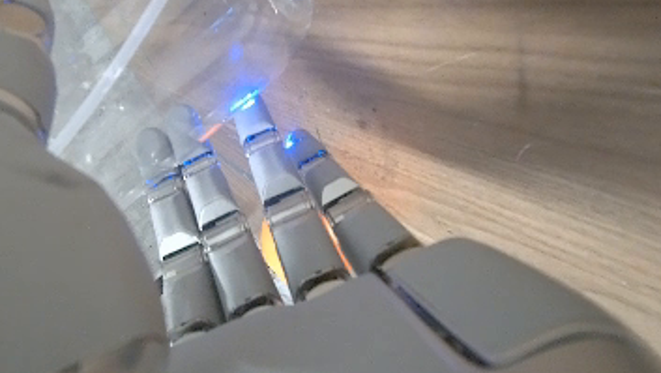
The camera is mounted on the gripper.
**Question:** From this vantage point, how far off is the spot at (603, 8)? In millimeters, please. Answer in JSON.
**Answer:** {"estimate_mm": 120}

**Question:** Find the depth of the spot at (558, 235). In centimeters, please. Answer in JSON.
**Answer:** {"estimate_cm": 18.1}

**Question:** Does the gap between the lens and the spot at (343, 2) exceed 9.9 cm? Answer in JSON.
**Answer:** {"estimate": true}

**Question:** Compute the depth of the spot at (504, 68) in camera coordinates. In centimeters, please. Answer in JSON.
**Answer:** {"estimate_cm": 15.1}

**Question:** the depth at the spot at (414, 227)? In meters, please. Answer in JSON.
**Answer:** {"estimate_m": 0.267}

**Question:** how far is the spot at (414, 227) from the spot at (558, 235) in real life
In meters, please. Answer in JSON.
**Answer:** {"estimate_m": 0.094}

